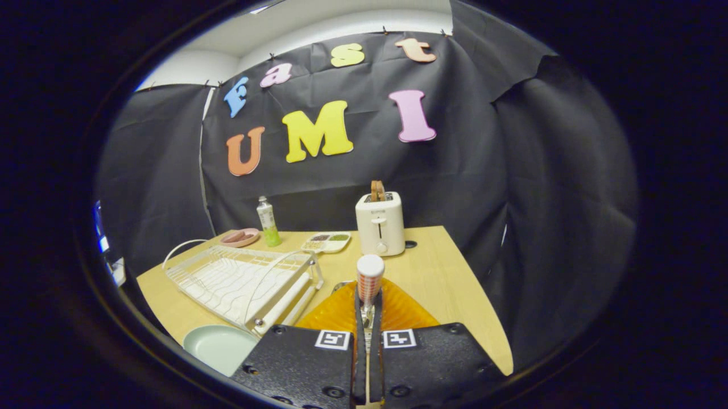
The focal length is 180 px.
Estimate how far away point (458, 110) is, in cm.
64.3
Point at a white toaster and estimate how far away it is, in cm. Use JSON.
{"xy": [380, 223], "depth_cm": 45.8}
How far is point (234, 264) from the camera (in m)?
0.423
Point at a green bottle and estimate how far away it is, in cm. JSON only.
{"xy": [271, 236], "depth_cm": 61.9}
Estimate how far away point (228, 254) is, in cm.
49.9
